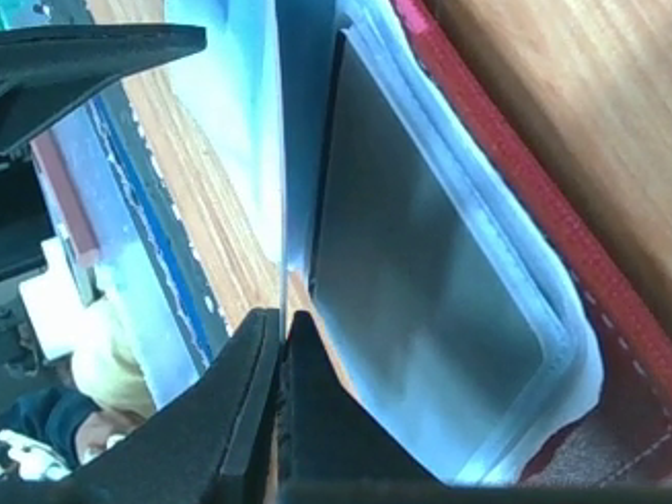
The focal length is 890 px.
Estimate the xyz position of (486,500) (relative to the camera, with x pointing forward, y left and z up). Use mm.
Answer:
(34, -6, -9)

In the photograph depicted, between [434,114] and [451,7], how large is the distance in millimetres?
15

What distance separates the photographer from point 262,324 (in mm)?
136

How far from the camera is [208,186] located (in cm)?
29.5

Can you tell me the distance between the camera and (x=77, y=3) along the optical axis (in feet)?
1.38

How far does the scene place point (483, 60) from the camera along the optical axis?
11.2 centimetres

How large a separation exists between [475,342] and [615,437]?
0.89 inches

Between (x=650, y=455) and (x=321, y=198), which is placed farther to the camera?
(x=321, y=198)

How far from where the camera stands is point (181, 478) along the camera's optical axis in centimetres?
8.0

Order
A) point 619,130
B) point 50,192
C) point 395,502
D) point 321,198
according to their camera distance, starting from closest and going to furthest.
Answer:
point 395,502 → point 619,130 → point 321,198 → point 50,192

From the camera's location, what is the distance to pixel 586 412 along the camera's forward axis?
0.10 m

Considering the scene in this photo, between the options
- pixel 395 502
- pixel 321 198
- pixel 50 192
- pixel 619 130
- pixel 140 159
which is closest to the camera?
pixel 395 502

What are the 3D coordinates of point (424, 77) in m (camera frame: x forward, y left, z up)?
(0.111, -0.011, 0.022)

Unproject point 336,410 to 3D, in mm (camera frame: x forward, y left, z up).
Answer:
(99, 0, -17)

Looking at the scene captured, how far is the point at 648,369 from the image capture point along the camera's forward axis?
0.10 m

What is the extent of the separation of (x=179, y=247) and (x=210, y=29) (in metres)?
0.23

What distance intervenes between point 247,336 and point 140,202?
32.8cm

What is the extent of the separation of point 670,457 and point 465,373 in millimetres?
35

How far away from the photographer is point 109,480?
78 mm

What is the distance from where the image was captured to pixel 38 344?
117.0 centimetres

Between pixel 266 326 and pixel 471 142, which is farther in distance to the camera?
pixel 266 326

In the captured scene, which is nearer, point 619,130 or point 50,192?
point 619,130

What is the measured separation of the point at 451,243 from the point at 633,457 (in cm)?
3.4
